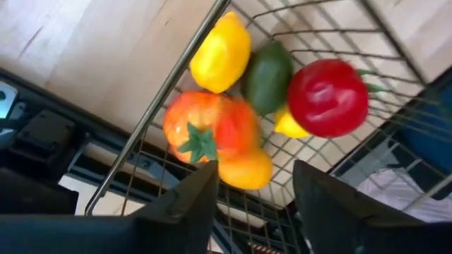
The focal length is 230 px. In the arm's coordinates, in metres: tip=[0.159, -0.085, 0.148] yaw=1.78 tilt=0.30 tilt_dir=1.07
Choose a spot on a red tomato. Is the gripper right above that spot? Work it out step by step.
Red tomato: at (327, 96)
Where the gripper would land: (211, 88)
Gap right in the picture ≈ 0.080 m
Gap up in the picture ≈ 0.006 m, ignoring height (the point only appears below the landing spot because of the viewpoint)
Picture right, in the arm's axes = (cos(yaw), sin(yaw)) = (cos(1.78), sin(1.78)) = (-0.208, 0.978)
Picture up, in the arm's axes = (-sin(yaw), cos(yaw)) = (-0.978, -0.208)
Move = gap right × picture right + gap up × picture up = 0.080 × (-0.208, 0.978) + 0.006 × (-0.978, -0.208) = (-0.023, 0.077) m
New position = tip + move = (0.159, -0.085) + (-0.023, 0.077) = (0.136, -0.008) m
Length of the move = √((-0.023)² + 0.077²) = 0.080 m
Lined up (within 0.02 m)? 0.080 ≥ 0.02, so no
